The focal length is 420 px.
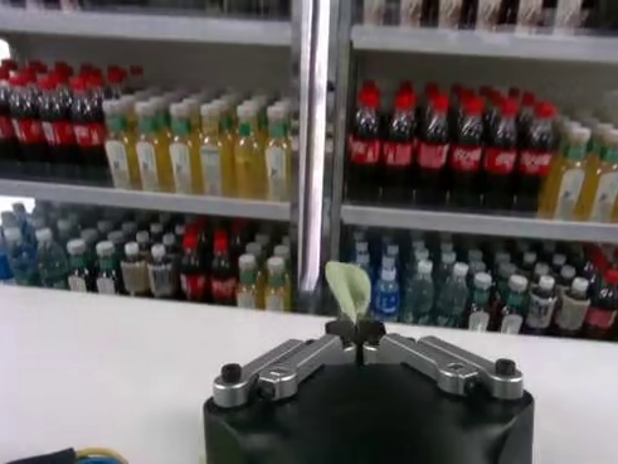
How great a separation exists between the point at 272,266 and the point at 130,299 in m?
0.569

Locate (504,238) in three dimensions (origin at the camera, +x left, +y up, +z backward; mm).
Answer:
(-537, -19, -1105)

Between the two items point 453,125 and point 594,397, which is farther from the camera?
point 453,125

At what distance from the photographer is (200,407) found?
29.7 cm

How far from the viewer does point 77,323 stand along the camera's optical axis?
0.386 m

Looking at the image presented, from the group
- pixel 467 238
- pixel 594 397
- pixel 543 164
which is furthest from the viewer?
pixel 467 238

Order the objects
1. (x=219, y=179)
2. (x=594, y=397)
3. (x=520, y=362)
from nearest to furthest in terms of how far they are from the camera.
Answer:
(x=594, y=397), (x=520, y=362), (x=219, y=179)

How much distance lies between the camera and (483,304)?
922 mm

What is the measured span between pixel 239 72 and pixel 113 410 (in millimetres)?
1064

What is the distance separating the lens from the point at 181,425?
0.283 meters

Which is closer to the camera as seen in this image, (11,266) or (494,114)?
(494,114)

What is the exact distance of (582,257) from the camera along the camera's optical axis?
979 millimetres

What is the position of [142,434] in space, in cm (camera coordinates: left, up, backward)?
(10.7, -13.1, -27.7)

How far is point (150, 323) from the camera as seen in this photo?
1.267 ft

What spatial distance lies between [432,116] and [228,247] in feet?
1.806

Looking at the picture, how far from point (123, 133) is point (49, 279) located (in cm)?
46.1

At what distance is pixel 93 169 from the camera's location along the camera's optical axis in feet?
3.290

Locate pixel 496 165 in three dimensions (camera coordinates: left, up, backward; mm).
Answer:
(-389, 137, -835)

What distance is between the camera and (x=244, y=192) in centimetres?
95.2

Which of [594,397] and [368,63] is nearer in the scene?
[594,397]

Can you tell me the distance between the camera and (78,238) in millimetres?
1137

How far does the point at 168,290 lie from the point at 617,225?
1041 mm

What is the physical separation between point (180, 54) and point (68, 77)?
0.297 m
